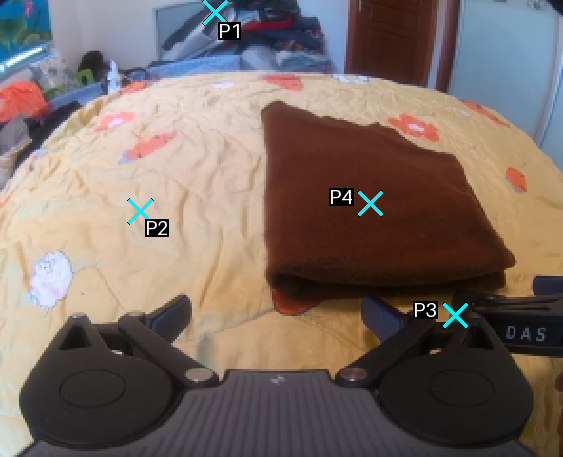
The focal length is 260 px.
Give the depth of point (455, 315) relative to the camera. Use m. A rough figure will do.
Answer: ~0.15 metres
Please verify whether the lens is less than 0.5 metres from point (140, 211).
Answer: yes
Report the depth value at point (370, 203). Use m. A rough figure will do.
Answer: ~0.19 metres
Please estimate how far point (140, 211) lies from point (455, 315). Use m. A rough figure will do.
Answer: ~0.29 metres
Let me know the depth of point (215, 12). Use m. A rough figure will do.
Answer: ~1.29 metres
